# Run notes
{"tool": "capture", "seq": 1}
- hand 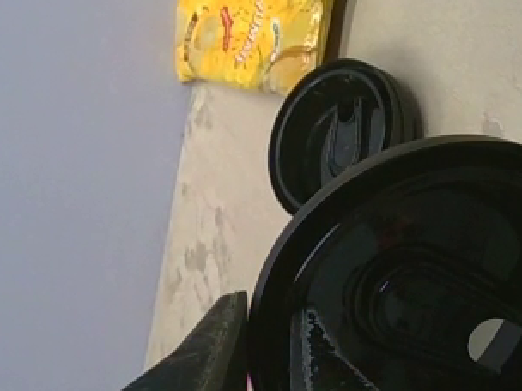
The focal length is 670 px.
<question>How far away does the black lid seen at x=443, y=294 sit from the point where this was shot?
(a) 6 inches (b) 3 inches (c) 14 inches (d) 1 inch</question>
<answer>(a)</answer>
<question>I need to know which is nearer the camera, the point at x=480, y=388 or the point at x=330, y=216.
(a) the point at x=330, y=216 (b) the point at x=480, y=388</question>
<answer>(a)</answer>
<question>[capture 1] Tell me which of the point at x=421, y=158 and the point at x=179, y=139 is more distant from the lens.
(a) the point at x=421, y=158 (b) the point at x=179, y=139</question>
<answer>(b)</answer>
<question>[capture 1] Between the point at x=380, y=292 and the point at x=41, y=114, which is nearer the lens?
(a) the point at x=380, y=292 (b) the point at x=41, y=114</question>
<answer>(a)</answer>
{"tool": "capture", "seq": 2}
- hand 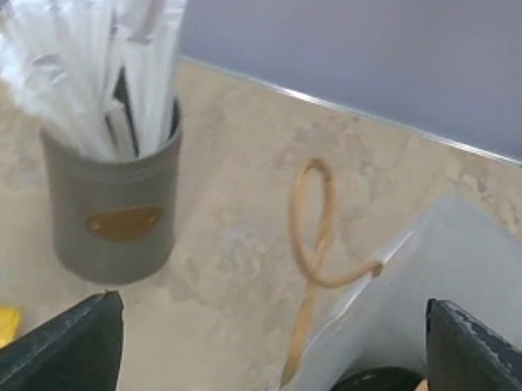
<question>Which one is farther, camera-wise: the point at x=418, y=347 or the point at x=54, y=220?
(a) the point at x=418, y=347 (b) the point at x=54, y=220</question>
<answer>(b)</answer>
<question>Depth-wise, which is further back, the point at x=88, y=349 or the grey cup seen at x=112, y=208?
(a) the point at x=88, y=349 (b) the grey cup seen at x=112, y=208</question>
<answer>(b)</answer>
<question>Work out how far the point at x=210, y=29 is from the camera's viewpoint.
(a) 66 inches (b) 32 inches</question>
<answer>(b)</answer>
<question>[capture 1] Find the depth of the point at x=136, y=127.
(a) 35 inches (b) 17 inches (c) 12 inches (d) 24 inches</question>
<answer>(d)</answer>
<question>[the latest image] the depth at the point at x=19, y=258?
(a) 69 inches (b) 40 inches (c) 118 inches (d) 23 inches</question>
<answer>(d)</answer>
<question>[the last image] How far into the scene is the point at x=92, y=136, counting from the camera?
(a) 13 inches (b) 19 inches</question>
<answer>(b)</answer>
